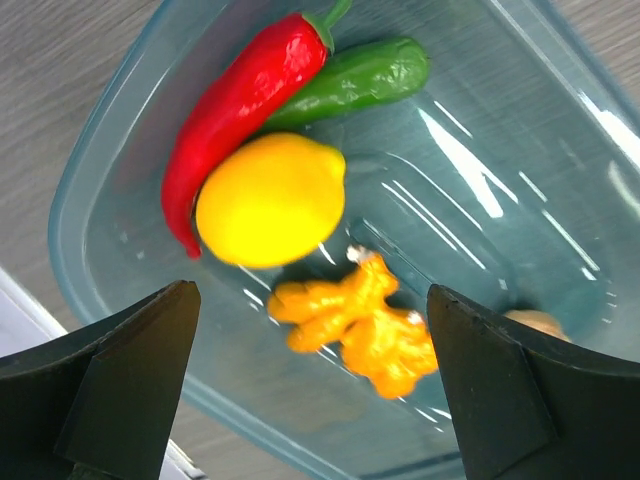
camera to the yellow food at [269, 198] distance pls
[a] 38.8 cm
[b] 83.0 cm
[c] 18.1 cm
[c]
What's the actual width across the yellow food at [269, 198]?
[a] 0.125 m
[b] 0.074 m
[b]
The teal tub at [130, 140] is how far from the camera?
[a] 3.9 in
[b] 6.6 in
[b]
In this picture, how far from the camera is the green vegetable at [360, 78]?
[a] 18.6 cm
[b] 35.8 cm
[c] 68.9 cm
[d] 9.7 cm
[a]
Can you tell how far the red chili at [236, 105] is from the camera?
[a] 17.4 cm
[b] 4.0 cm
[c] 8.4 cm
[a]
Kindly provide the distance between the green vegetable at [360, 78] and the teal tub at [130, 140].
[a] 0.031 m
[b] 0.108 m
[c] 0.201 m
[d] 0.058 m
[b]
